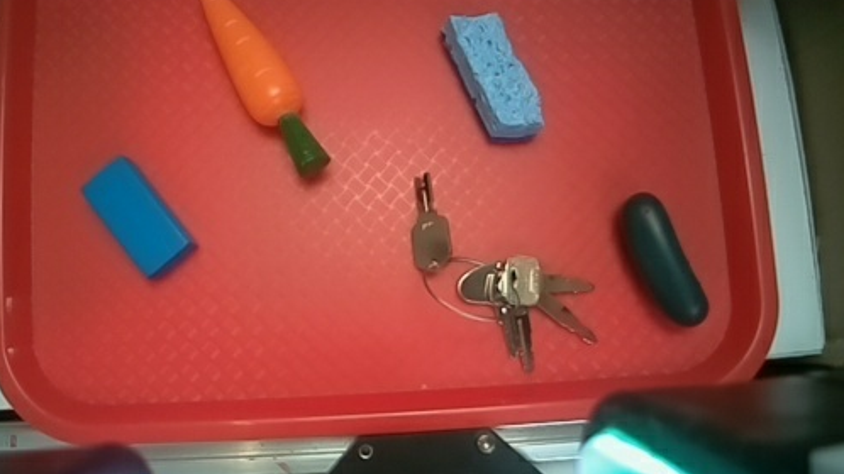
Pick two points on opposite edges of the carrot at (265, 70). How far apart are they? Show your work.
True size ~ 2.8 cm
Edges: (237, 89), (281, 61)
Size in the image = sqrt((281 - 237)**2 + (89 - 61)**2) = 52 px
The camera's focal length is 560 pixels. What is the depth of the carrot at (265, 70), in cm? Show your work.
Depth = focal length * true size / size in the image = 560 * 2.8 / 52 = 30.2 cm
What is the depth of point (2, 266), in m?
0.280
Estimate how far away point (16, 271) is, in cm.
28.6
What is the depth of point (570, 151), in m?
0.302
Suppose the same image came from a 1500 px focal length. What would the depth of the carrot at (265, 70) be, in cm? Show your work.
Depth = focal length * true size / size in the image = 1500 * 2.8 / 52 = 80.8 cm
